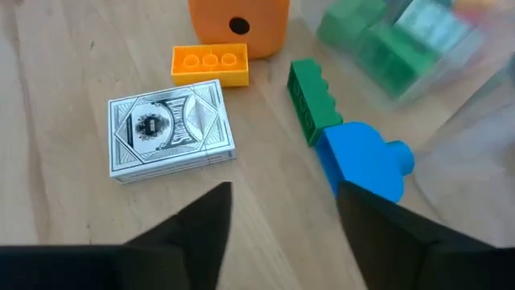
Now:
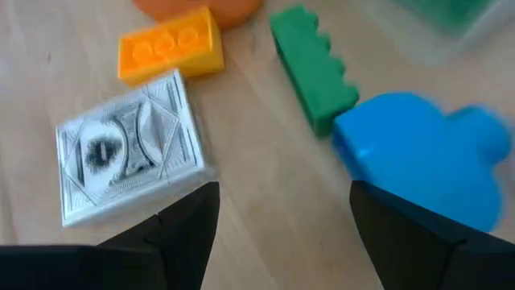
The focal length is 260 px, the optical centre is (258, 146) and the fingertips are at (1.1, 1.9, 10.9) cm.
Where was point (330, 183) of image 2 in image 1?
[314, 175]
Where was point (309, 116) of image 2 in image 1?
[308, 128]
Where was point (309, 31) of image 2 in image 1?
[316, 75]
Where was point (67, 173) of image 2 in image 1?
[118, 136]
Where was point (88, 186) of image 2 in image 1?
[137, 148]
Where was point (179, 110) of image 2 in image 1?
[218, 107]
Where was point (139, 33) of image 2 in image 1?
[190, 48]
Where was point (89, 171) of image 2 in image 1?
[138, 137]
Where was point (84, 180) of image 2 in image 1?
[133, 143]
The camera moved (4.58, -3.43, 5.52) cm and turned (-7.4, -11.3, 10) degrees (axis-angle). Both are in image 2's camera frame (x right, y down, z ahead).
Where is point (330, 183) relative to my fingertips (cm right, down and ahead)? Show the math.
Match in image 1: (314, 175)
Lens distortion: small
With the camera's turn undone = (314, 175) rotated by (7.4, 11.3, -10) degrees = (372, 127)
Parallax in y = 127 - 183 = -56 px
Pixels from centre = 127 - 146 = -19 px
Depth = (focal length × move down - pixels from centre × move ahead) / parallax = (260 × (-3.43) - (-19) × 5.52) / (-56) = (-891.8 - (-104.88)) / (-56) = -786.92 / (-56) = 14.1 cm
Right of the camera = (x - centre x) × depth / focal length = (330 - 258) × 14.1 / 260 = 3.9 cm
Down from the camera = (y - centre y) × depth / focal length = (183 - 146) × 14.1 / 260 = 2.0 cm
From the fingertips = (right, down, depth) - fingertips = (3.9, 2.0, 14.1) - (1.1, 1.9, 10.9) = (2.8, 0.1, 3.2) cm
Between the fingers? no
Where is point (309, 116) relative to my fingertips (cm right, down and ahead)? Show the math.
Match in image 1: (308, 128)
Lens distortion: small
With the camera's turn undone = (308, 128) rotated by (7.4, 11.3, -10) degrees = (358, 78)
Parallax in x = 358 - 309 = 49 px
Pixels from centre = 358 - 258 = 100 px
Depth = (focal length × move right - pixels from centre × move ahead) / parallax = (260 × 4.58 - 100 × 5.52) / 49 = (1190.8 - 552) / 49 = 638.8 / 49 = 13.0 cm
Right of the camera = (x - centre x) × depth / focal length = (309 - 258) × 13.0 / 260 = 2.5 cm
Down from the camera = (y - centre y) × depth / focal length = (116 - 146) × 13.0 / 260 = -1.5 cm
From the fingertips = (right, down, depth) - fingertips = (2.5, -1.5, 13.0) - (1.1, 1.9, 10.9) = (1.4, -3.4, 2.1) cm
Between the fingers? no
